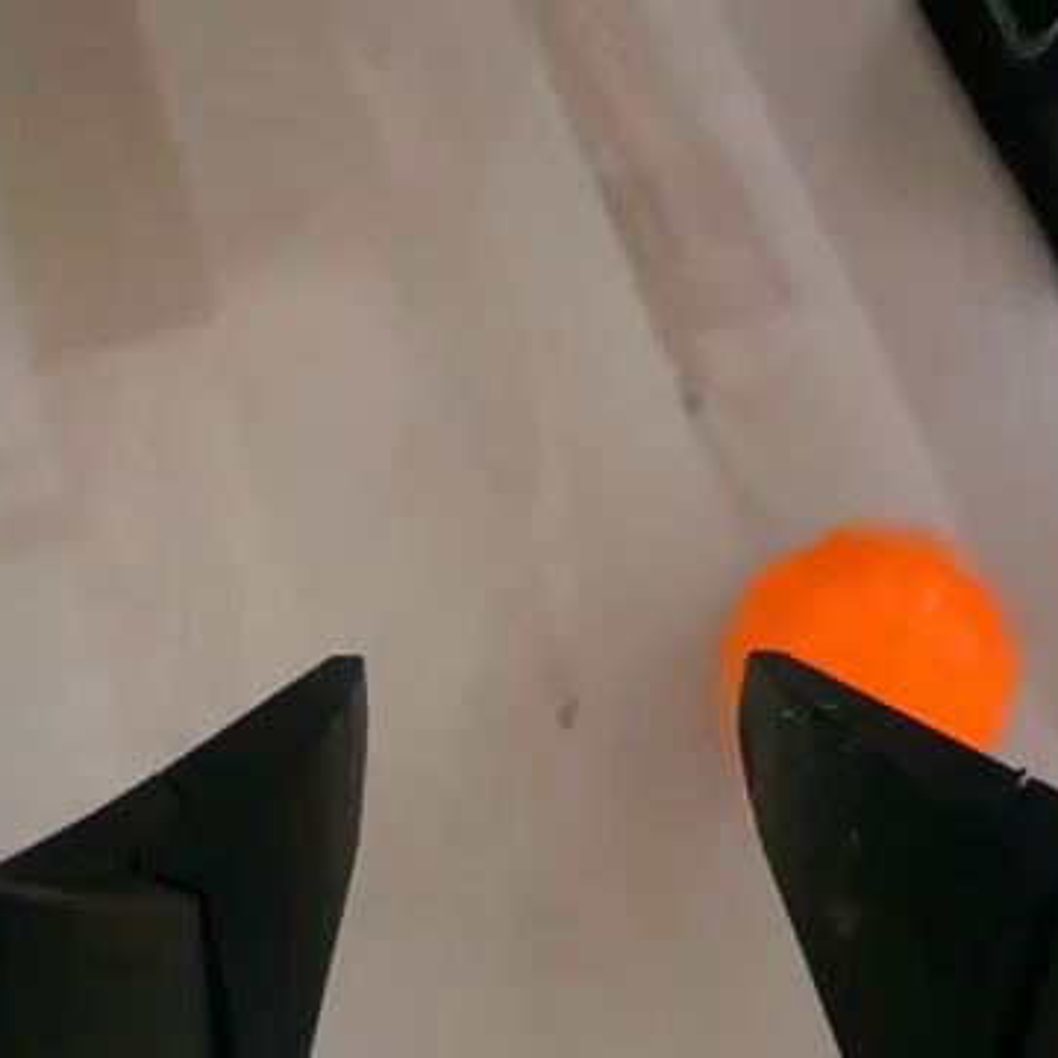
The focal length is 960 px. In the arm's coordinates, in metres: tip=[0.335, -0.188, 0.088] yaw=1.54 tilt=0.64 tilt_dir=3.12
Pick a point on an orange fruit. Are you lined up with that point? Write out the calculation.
Orange fruit: pixel (865, 603)
Where the gripper would land, going straight down: (503, 759)
Gap right in the picture ≈ 0.063 m
Gap up in the picture ≈ 0.024 m
Picture right, in the arm's axes = (cos(yaw), sin(yaw)) = (cos(1.54), sin(1.54)) = (0.031, 1.000)
Picture up, in the arm's axes = (-sin(yaw), cos(yaw)) = (-1.000, 0.031)
Move = gap right × picture right + gap up × picture up = 0.063 × (0.031, 1.000) + 0.024 × (-1.000, 0.031) = (-0.022, 0.064) m
Target = tip + move = (0.335, -0.188) + (-0.022, 0.064) = (0.313, -0.124) m
Length of the move = √((-0.022)² + 0.064²) = 0.068 m
Lined up (within 0.02 m)? 0.068 ≥ 0.02, so no
